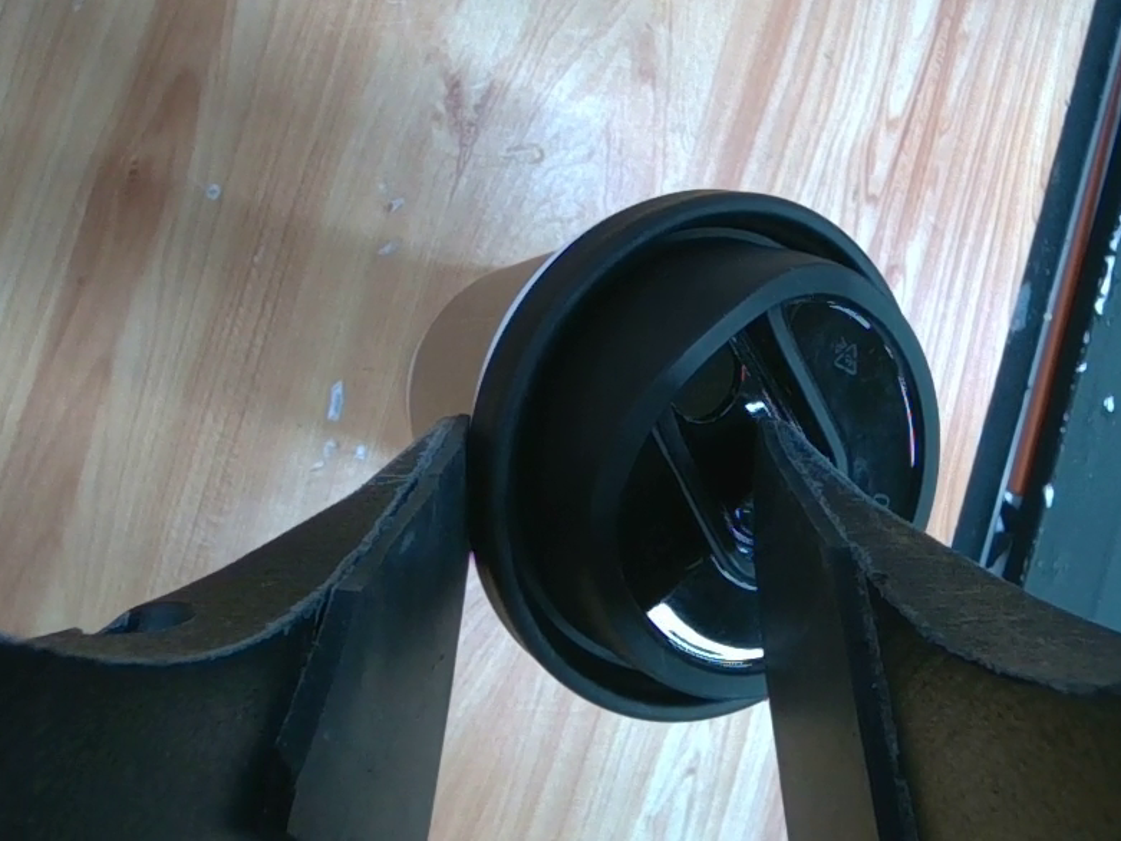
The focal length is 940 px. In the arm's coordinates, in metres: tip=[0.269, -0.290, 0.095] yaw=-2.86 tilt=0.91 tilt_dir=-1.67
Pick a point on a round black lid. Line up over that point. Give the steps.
Round black lid: pixel (698, 465)
Going straight down, the gripper lands at: (611, 451)
Offset right in the image ≈ 0.006 m
Offset up in the image ≈ 0.000 m
Image right, in the arm's axes = (cos(yaw), sin(yaw)) = (cos(-2.86), sin(-2.86)) = (-0.961, -0.278)
Image up, in the arm's axes = (-sin(yaw), cos(yaw)) = (0.278, -0.961)
Move = offset right × image right + offset up × image up = 0.006 × (-0.961, -0.278) + 0.000 × (0.278, -0.961) = (-0.006, -0.002) m
Target = tip + move = (0.269, -0.290) + (-0.006, -0.002) = (0.263, -0.292) m
Distance to move = √((-0.006)² + (-0.002)²) = 0.006 m
Lined up before the move (within 0.02 m)? 0.006 < 0.02, so yes
